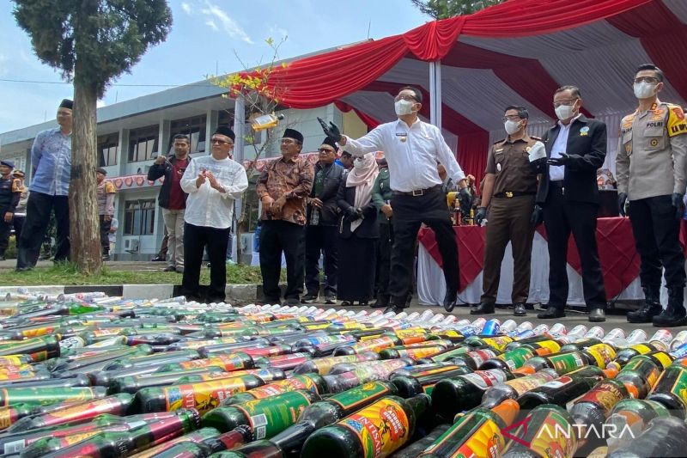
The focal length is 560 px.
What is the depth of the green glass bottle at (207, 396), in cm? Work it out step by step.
Edge pixels: (136, 399), (263, 383)
True span ≈ 34.3 cm
Apparent span = √((263 − 136)² + (399 − 383)²) = 128 px
Distance = focal length × true span / apparent span = 560 × 34.3 / 128 = 150.1 cm
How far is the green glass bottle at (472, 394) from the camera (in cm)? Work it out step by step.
Edge pixels: (434, 414), (509, 372)
True span ≈ 22.4 cm
Apparent span = √((509 − 434)² + (414 − 372)²) = 86 px
Distance = focal length × true span / apparent span = 560 × 22.4 / 86 = 145.9 cm
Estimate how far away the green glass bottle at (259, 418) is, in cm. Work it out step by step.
Edge pixels: (202, 424), (316, 399)
True span ≈ 26.9 cm
Apparent span = √((316 − 202)² + (424 − 399)²) = 117 px
Distance = focal length × true span / apparent span = 560 × 26.9 / 117 = 128.8 cm
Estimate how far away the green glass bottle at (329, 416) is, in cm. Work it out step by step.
Edge pixels: (276, 445), (383, 380)
True span ≈ 28.8 cm
Apparent span = √((383 − 276)² + (445 − 380)²) = 125 px
Distance = focal length × true span / apparent span = 560 × 28.8 / 125 = 129.0 cm
